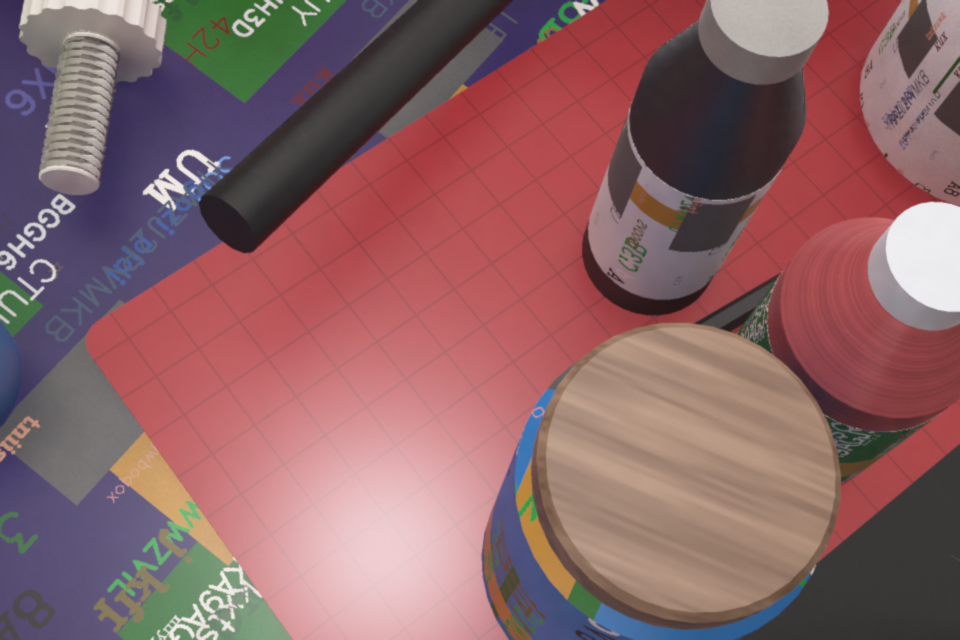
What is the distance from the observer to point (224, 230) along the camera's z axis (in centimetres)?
39.9

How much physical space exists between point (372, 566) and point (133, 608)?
0.07 metres

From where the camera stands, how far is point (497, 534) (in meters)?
0.38

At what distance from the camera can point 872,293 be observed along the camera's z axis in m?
0.35

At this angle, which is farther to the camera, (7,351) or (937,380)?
(7,351)

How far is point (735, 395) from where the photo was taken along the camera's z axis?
325 mm

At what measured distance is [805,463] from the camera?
320 millimetres

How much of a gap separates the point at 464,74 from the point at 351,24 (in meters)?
0.05

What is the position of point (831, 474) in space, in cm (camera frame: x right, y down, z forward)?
(8.4, 3.7, 32.0)

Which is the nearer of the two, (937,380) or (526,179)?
(937,380)

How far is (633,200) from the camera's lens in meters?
0.41

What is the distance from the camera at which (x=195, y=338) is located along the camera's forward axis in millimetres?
450

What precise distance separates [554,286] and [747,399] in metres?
0.15

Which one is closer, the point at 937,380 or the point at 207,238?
the point at 937,380

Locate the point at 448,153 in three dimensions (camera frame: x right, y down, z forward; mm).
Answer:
(-11, -60, 483)

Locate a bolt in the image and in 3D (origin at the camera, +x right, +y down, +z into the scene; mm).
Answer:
(87, 76), at (-131, -81, 448)

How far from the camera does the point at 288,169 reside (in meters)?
0.40

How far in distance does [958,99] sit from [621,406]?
0.20 metres
